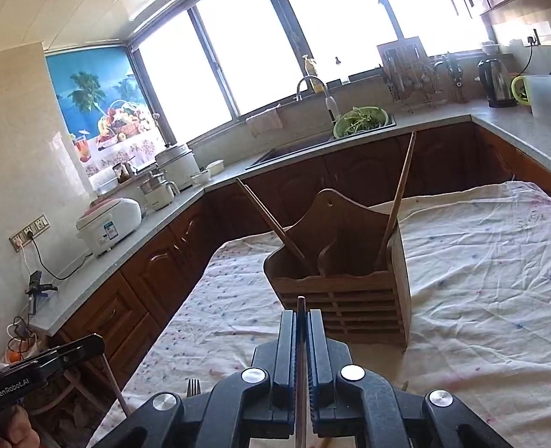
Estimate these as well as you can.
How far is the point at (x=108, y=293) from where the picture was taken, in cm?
97.8

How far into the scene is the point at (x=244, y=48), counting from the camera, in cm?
186.4

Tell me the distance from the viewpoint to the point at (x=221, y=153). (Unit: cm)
211.2

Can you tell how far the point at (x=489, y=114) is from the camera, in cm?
86.3

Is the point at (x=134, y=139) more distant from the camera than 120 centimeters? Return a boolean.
true

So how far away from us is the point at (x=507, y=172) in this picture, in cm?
71.5

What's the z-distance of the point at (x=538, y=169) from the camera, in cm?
47.9

